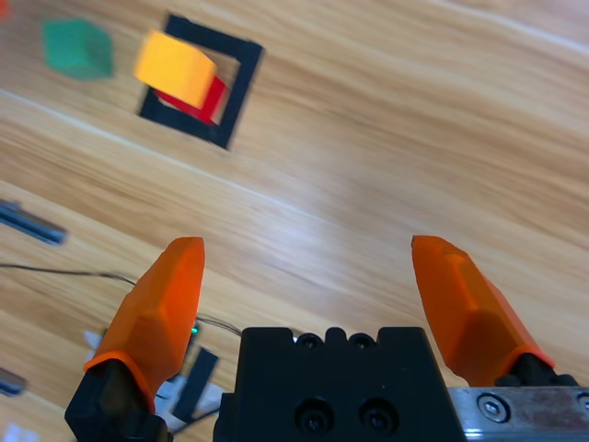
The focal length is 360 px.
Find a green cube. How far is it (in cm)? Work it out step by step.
Pixel: (78, 48)
Edges: (78, 18), (78, 78)
Size in the image = 78 - 18 = 60 px
True size ≈ 5.4 cm
Depth = focal length × true size / size in the image = 360 × 5.4 / 60 = 32.4 cm
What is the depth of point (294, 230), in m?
0.352
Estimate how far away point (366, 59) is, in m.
0.324
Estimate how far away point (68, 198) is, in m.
0.380
